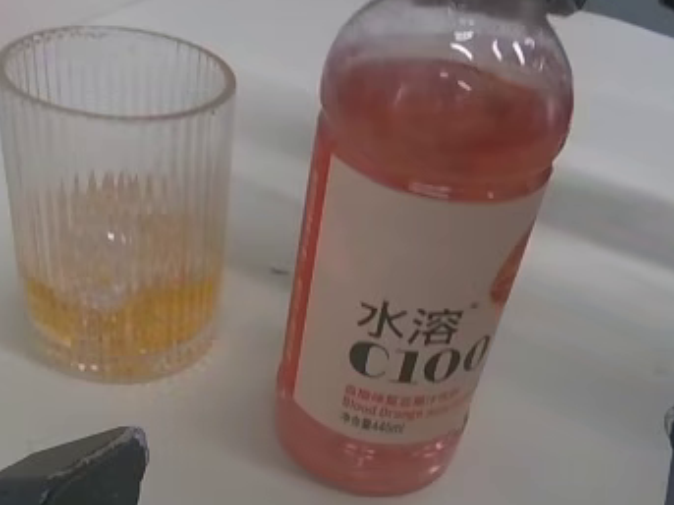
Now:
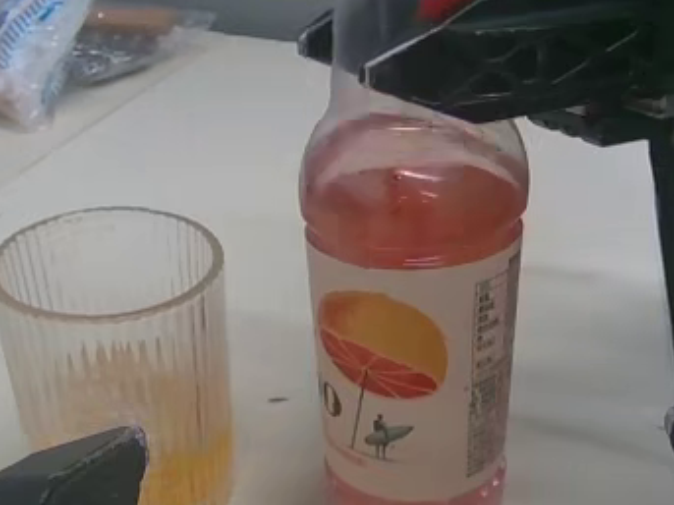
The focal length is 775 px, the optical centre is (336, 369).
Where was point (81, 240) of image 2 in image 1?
[101, 57]
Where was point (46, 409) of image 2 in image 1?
[33, 209]
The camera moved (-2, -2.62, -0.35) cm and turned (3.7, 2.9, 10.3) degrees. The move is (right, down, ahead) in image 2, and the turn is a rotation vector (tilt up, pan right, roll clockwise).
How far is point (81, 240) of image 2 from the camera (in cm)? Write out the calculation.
In image 1: (101, 57)
Lens distortion: small
Corrected for the turn = (101, 57) rotated by (-3.7, -2.9, -10.3) degrees = (16, 158)
Shift in y = 158 - 240 = -82 px
Pixels from centre = 158 - 369 = -211 px
Depth = (focal length * move down - pixels from centre * move ahead) / shift = (775 * (-2.62) - (-211) * (-0.35)) / (-82) = (-2030.5 - 73.85) / (-82) = -2104.35 / (-82) = 25.7 cm
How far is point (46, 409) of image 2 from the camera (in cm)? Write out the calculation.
In image 1: (33, 209)
Lens distortion: small
Corrected for the turn = (33, 209) rotated by (-3.7, -2.9, -10.3) degrees = (-30, 318)
Shift in y = 318 - 409 = -91 px
Pixels from centre = 318 - 369 = -51 px
Depth = (focal length * move down - pixels from centre * move ahead) / shift = (775 * (-2.62) - (-51) * (-0.35)) / (-91) = (-2030.5 - 17.85) / (-91) = -2048.35 / (-91) = 22.5 cm
